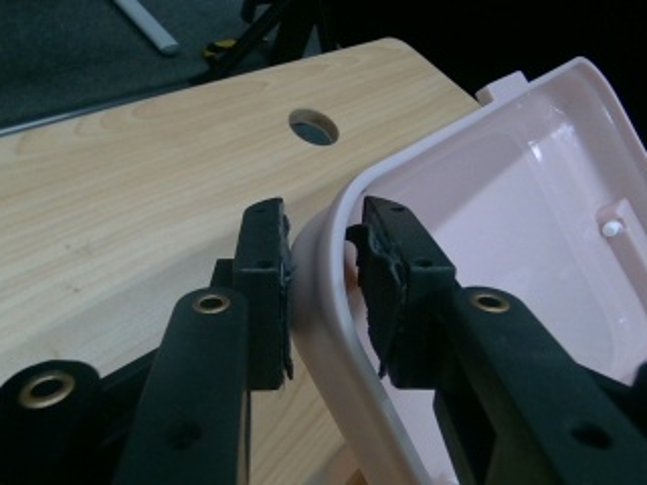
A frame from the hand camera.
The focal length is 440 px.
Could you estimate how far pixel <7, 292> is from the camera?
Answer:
225 mm.
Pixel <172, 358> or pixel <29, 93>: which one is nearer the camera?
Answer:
Pixel <172, 358>.
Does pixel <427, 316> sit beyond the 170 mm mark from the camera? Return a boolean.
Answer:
False
